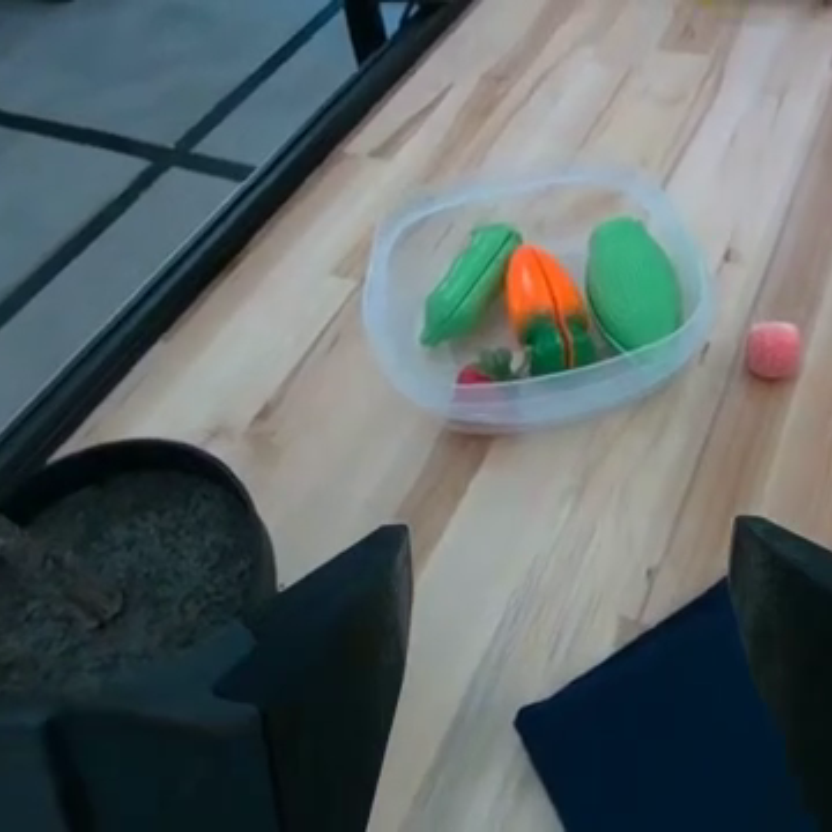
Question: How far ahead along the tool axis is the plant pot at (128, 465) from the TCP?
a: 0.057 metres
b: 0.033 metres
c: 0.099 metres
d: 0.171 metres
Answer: d

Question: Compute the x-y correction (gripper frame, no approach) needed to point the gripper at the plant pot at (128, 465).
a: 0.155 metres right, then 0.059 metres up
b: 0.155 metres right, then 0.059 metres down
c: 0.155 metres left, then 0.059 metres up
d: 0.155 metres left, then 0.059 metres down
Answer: d

